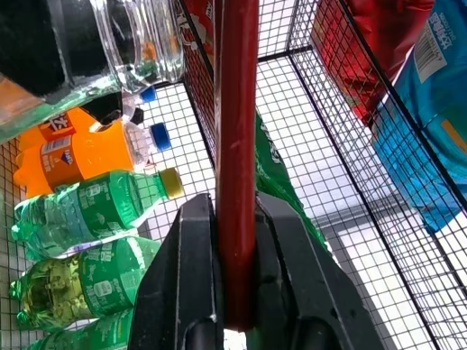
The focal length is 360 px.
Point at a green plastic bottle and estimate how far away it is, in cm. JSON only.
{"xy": [103, 207], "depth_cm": 31.5}
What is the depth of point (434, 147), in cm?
29.7
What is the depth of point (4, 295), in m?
0.283
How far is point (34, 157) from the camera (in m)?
0.355
